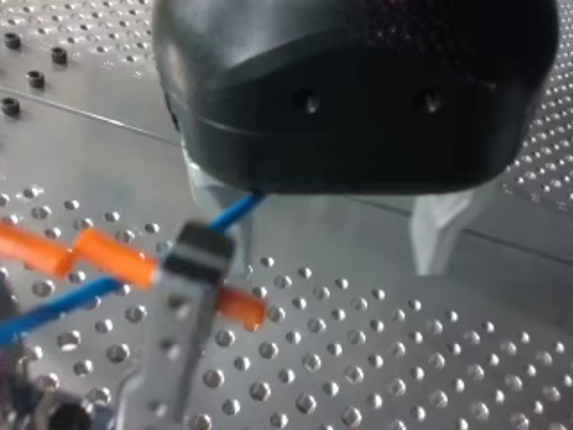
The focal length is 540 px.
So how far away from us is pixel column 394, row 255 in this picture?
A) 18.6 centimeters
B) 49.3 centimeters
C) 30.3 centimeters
C) 30.3 centimeters
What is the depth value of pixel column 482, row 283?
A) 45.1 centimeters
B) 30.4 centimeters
B) 30.4 centimeters
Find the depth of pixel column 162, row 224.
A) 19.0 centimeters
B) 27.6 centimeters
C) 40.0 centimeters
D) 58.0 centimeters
B) 27.6 centimeters
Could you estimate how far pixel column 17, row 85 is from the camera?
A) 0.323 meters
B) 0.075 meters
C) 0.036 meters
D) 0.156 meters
A) 0.323 meters
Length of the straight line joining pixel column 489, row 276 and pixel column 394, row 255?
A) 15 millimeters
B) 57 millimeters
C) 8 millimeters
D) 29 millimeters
B) 57 millimeters
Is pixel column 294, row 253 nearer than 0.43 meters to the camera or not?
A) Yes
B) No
A) Yes
